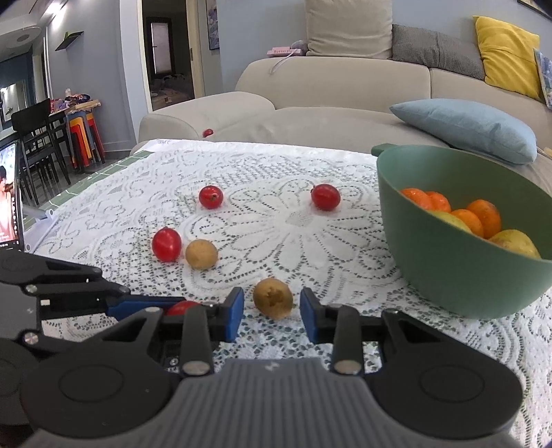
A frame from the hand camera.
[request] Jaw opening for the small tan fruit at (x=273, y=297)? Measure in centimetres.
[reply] 2.8 centimeters
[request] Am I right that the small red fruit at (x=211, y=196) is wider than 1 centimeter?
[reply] yes
